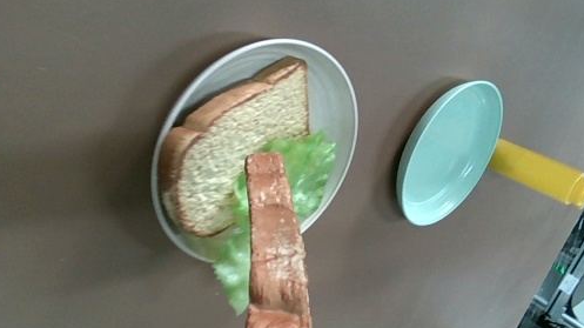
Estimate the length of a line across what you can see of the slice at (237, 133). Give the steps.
True span ≈ 14.8 cm
Opposite edges: (171, 213), (300, 59)
Span in the image = √((300 - 171)² + (213 - 59)²) = 201 px
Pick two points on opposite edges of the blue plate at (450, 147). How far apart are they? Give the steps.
True span ≈ 19.1 cm
Opposite edges: (405, 215), (493, 84)
Span in the image = √((493 - 405)² + (215 - 84)²) = 158 px
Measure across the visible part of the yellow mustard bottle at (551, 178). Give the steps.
True span ≈ 4.6 cm
Opposite edges: (545, 194), (558, 163)
Span in the image = √((558 - 545)² + (194 - 163)²) = 34 px
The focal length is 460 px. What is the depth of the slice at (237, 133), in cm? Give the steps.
Distance = focal length × true span / span in the image = 460 × 14.8 / 201 = 33.9 cm
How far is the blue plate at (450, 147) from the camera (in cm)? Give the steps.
Distance = focal length × true span / span in the image = 460 × 19.1 / 158 = 55.6 cm
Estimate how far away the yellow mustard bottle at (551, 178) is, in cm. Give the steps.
Distance = focal length × true span / span in the image = 460 × 4.6 / 34 = 62.2 cm
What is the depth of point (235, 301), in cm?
37.2
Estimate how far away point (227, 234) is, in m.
0.370
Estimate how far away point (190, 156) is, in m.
0.300
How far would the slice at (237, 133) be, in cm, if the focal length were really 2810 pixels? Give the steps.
Distance = focal length × true span / span in the image = 2810 × 14.8 / 201 = 206.9 cm
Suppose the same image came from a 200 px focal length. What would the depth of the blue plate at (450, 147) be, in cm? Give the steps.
Distance = focal length × true span / span in the image = 200 × 19.1 / 158 = 24.2 cm
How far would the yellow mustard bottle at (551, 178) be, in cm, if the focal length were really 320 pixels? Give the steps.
Distance = focal length × true span / span in the image = 320 × 4.6 / 34 = 43.3 cm
